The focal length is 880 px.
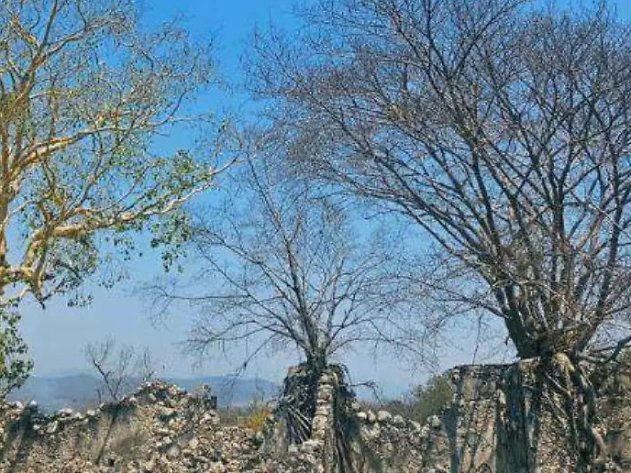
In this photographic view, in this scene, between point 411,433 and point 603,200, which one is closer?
point 603,200

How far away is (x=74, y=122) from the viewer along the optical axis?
10434 millimetres

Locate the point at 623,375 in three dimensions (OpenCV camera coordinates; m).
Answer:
(3.49, 1.56, 10.41)

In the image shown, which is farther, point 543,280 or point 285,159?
point 285,159

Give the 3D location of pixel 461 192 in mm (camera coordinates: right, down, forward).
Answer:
(1653, -526, 10172)

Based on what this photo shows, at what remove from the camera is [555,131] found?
31.7 ft

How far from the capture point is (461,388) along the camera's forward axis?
1064cm

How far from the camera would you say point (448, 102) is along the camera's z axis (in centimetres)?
989

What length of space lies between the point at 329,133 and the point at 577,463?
4.48m

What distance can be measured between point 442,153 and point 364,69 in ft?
4.40

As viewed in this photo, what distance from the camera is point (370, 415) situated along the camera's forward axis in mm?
12754

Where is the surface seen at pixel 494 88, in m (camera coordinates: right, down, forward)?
(1.98, -1.66, 9.87)

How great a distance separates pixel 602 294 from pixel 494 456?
2.31 metres

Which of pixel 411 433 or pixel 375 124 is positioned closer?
pixel 375 124

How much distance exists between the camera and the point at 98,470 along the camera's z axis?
11.6m

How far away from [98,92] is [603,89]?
576 centimetres

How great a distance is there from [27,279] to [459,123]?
536 cm

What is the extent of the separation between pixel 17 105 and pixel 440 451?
6592 mm

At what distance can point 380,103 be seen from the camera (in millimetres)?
10173

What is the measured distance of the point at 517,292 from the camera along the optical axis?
31.8ft

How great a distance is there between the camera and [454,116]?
9.82 metres
